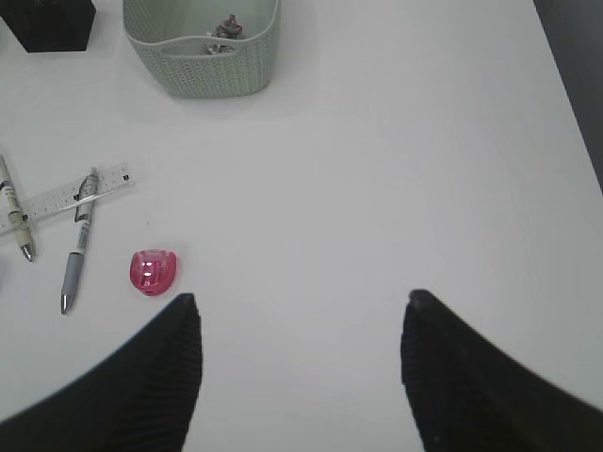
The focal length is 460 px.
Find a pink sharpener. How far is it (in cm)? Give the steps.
Position in the image: (152, 272)
Edge pixels: (129, 273), (176, 273)
Apparent size = 176 - 129 = 47 px
Real size: about 4.0 cm
Depth = focal length * real size / apparent size = 460 * 4.0 / 47 = 39.1 cm
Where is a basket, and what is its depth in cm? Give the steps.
Position in the image: (203, 70)
Edge pixels: (134, 49), (276, 49)
Apparent size = 276 - 134 = 142 px
Real size: about 13.7 cm
Depth = focal length * real size / apparent size = 460 * 13.7 / 142 = 44.4 cm
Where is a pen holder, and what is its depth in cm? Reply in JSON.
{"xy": [47, 24], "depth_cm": 52.3}
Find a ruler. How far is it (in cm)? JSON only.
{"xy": [57, 199], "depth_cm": 46.1}
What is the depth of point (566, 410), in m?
0.07
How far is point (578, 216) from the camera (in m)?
0.44
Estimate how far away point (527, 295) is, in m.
0.41
